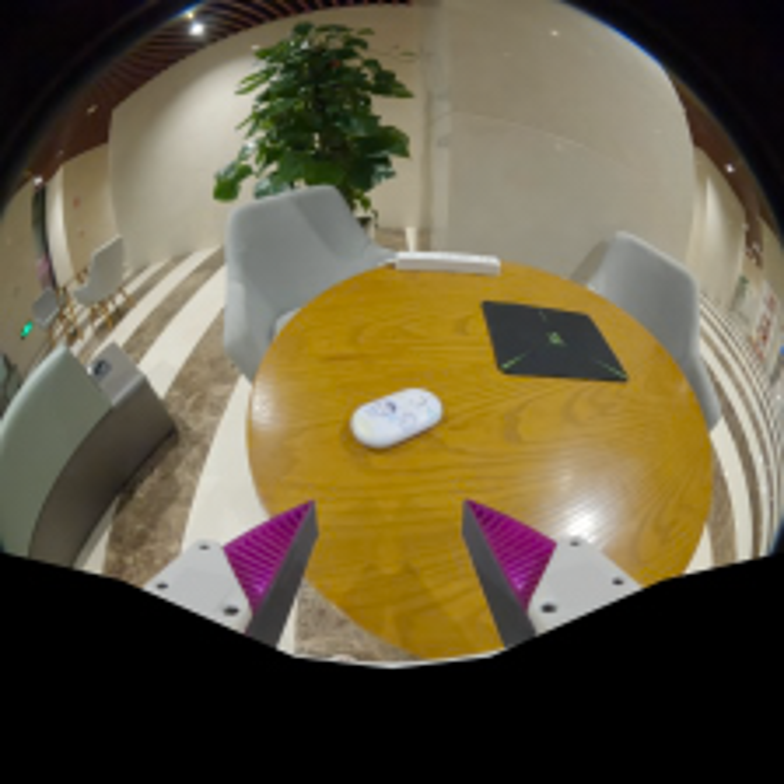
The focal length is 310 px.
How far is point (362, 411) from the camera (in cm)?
33.2
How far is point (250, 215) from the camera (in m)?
0.904
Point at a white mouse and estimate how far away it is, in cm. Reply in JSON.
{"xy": [383, 421], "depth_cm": 32.2}
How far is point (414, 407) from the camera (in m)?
0.337
